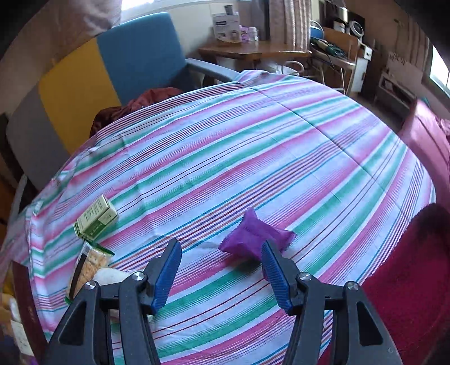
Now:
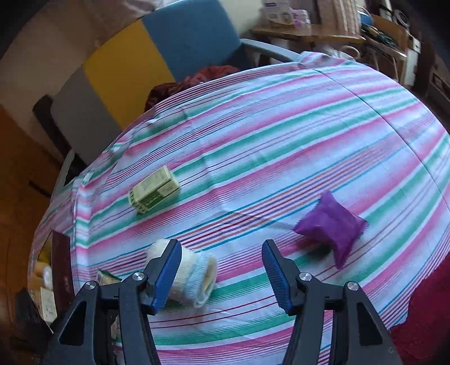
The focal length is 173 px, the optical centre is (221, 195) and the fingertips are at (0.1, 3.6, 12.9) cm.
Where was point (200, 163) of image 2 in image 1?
[134, 191]
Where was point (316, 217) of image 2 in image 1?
[239, 234]
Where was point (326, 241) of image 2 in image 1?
[251, 256]
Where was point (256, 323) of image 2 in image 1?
[199, 336]
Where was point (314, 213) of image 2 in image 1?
[237, 231]
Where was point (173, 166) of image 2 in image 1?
[111, 195]
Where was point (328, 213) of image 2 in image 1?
[249, 231]
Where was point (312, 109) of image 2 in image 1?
[242, 128]
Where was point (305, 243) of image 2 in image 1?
[231, 260]
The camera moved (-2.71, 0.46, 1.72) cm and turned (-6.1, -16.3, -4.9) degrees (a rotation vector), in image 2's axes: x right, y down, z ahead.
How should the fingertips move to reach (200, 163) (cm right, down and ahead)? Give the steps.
Same point in image 1: (134, 191)
Lens distortion: too large to triangulate
Depth by eye: about 25.2 cm
Right of the camera = (x - centre x) * depth / focal length = (200 - 221) * 25.2 / 173 = -3.1 cm
Down from the camera = (y - centre y) * depth / focal length = (163 - 195) * 25.2 / 173 = -4.7 cm
Offset = (right, down, depth) - fingertips = (-3.1, -4.7, 25.2) - (0.1, 3.6, 12.9) = (-3.2, -8.3, 12.3) cm
Would closing now pinch that exact spot? no
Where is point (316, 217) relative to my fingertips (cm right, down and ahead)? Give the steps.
Same point in image 1: (239, 234)
Lens distortion: too large to triangulate
Depth by eye: about 14.5 cm
Right of the camera: about 9.0 cm
Down from the camera: about 2.0 cm
Offset = (right, down, depth) - fingertips = (9.0, 2.0, 14.5) - (0.1, 3.6, 12.9) = (8.9, -1.6, 1.6) cm
Would closing now pinch that exact spot? no
